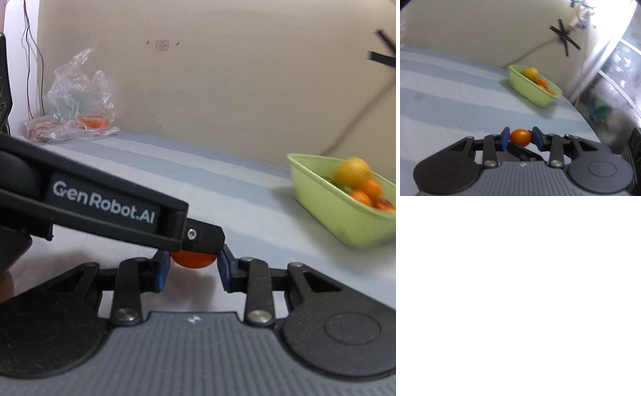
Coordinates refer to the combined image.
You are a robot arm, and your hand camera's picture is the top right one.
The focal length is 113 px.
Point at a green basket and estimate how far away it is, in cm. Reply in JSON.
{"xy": [527, 89], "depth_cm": 29.2}
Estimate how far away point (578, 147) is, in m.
0.075
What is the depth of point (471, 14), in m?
0.242
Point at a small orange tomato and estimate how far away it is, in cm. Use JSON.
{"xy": [520, 137], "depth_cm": 13.1}
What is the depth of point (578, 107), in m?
0.631
